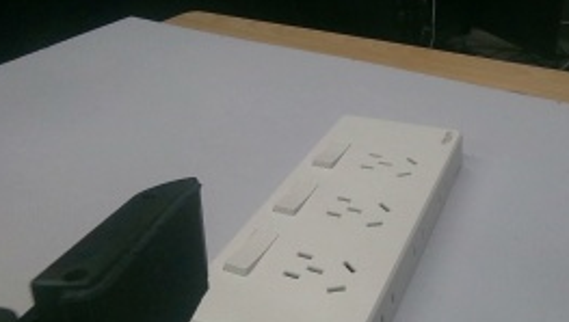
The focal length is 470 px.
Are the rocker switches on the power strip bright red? No, the rocker switches are white.
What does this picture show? A white power strip with switches and sockets lies on a pale surface, with a dark gripper part at the lower left and a wooden edge behind.
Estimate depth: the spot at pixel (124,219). Roughly 8.1 centimeters.
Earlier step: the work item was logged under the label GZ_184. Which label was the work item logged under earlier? GZ_184
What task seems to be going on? Possibly reaching toward an object on the table
